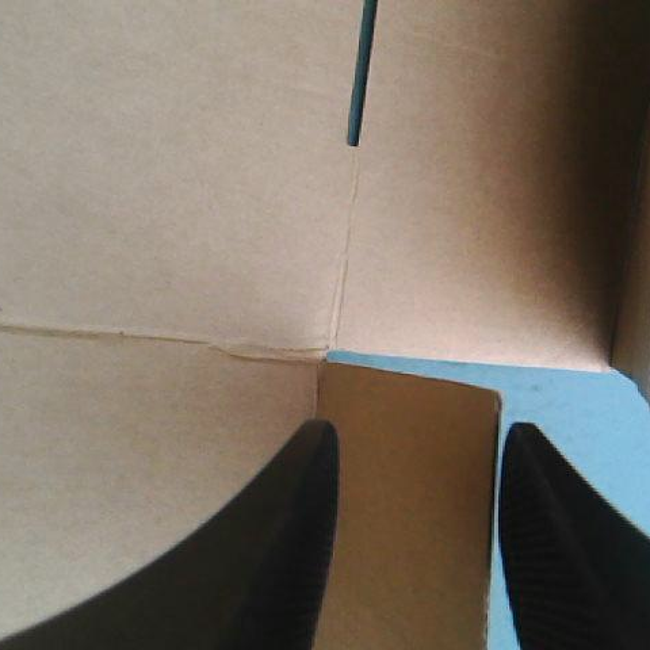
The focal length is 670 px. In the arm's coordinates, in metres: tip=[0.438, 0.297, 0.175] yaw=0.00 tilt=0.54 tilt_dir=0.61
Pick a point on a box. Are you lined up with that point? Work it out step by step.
Box: pixel (192, 237)
Where the gripper would land: (294, 386)
Gap right in the image ~ -0.028 m
Gap up in the image ~ 0.042 m
Image right, in the arm's axes = (cos(yaw), sin(yaw)) = (cos(0.00), sin(0.00)) = (1.000, 0.000)
Image up, in the arm's axes = (-sin(yaw), cos(yaw)) = (0.000, 1.000)
Move = gap right * image right + gap up * image up = -0.028 * (1.000, 0.000) + 0.042 * (0.000, 1.000) = (-0.028, 0.042) m
New position = tip + move = (0.438, 0.297) + (-0.028, 0.042) = (0.410, 0.339) m
Length of the move = sqrt((-0.028)**2 + 0.042**2) = 0.050 m
Lined up (within 0.02 m)? 0.050 >= 0.02, so no
